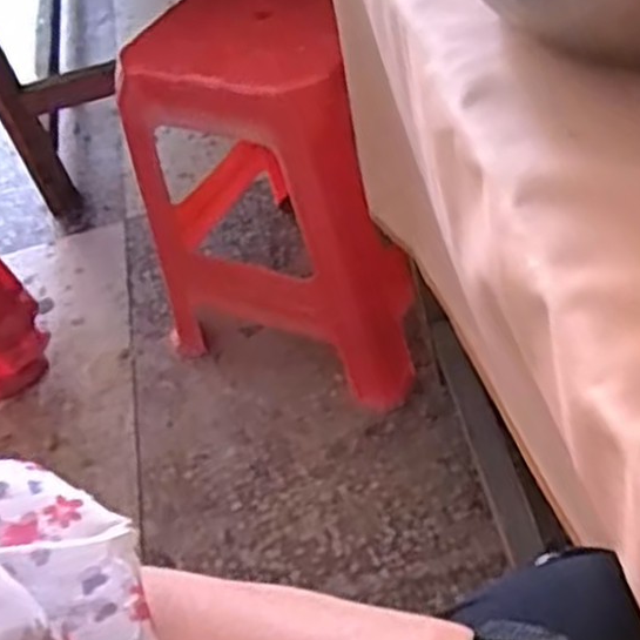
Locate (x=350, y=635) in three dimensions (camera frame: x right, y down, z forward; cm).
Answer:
(0.9, 8.0, 24.6)

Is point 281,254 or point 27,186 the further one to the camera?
point 27,186

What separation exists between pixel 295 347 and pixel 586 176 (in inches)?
36.19

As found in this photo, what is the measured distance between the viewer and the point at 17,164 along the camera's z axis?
172.3cm

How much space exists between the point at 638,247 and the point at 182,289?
3.367ft

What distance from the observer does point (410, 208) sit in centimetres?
85.5

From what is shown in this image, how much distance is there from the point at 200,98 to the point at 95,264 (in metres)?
0.593

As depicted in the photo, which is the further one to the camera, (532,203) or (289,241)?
(289,241)

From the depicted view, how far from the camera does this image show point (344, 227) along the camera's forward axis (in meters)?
1.152

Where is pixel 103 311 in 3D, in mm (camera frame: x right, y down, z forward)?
(-323, -18, 1449)

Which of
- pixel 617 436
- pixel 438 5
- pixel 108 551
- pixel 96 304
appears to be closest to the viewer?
pixel 108 551

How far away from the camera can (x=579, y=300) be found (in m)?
0.365

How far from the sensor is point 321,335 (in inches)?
50.60

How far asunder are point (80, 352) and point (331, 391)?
15.69 inches

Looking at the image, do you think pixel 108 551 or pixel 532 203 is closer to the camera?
pixel 108 551

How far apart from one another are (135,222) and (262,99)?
657 mm

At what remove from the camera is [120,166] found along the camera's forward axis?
1616 mm

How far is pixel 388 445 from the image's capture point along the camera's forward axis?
118.7 centimetres

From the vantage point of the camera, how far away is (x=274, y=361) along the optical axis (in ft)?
4.355

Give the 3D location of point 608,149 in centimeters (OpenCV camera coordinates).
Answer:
(14.1, -8.3, 42.3)

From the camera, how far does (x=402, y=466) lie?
1165 millimetres

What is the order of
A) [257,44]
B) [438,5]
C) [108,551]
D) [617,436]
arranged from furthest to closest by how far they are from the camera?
1. [257,44]
2. [438,5]
3. [617,436]
4. [108,551]

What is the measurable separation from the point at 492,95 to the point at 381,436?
775 millimetres
